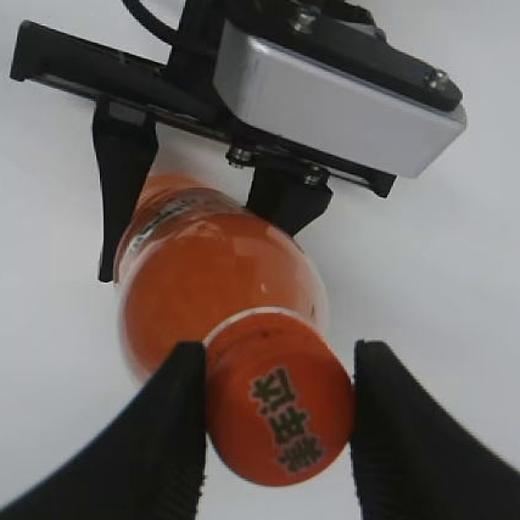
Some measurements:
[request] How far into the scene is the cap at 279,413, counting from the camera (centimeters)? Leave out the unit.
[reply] 11.3
